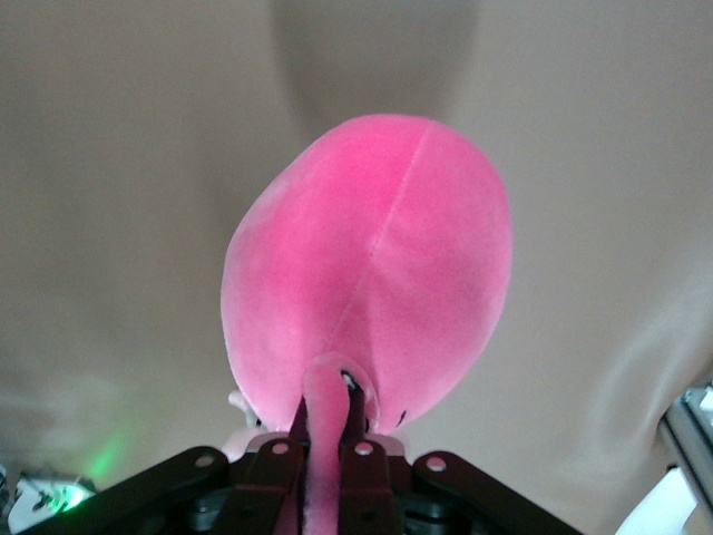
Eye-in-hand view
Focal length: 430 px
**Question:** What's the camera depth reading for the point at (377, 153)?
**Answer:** 16.4 centimeters

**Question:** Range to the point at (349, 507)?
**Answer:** 8.9 centimeters

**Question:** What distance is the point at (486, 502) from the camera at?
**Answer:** 9.6 centimeters

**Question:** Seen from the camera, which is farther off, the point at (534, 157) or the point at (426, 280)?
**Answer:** the point at (534, 157)

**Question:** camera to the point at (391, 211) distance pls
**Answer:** 15.6 centimeters

